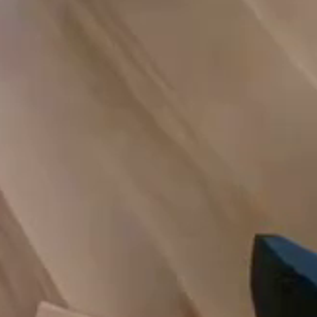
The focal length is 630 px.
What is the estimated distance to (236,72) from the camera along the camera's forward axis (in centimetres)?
27.6

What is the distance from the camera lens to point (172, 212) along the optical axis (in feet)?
0.866

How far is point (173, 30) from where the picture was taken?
0.926 ft

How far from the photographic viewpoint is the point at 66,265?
0.856 ft

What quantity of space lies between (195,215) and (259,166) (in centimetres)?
3.3

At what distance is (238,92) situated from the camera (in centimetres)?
27.4

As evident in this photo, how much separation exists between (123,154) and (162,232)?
37 mm

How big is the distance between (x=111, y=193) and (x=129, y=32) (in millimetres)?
73

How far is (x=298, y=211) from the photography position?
0.859 feet

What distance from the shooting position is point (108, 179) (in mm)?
268

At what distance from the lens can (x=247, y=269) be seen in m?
0.258

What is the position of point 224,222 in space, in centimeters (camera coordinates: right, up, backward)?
(2.5, -2.6, -26.2)

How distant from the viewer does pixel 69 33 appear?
28.5 centimetres

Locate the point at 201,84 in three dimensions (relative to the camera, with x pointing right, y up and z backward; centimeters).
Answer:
(1.7, 3.2, -27.6)

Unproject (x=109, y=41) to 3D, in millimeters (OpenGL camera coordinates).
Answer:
(-23, 52, -283)
